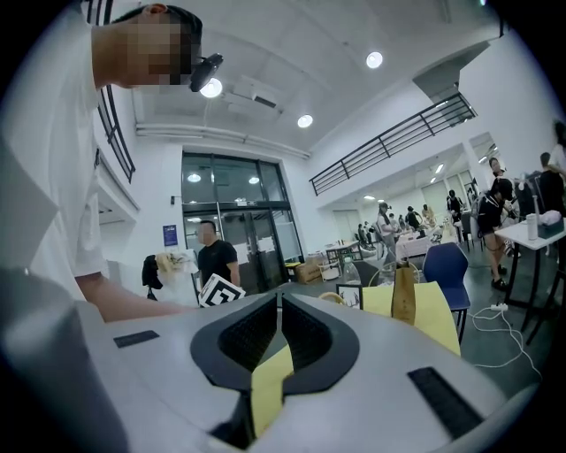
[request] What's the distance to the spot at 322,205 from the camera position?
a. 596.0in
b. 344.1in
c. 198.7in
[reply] c
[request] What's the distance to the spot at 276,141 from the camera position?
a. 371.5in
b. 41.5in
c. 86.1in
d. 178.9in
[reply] d
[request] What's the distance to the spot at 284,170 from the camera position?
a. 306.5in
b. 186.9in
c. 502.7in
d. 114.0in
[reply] b
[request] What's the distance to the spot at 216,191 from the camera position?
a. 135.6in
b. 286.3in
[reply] a
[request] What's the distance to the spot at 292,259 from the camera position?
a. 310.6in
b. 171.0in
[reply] b
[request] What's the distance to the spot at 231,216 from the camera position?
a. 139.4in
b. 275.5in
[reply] a
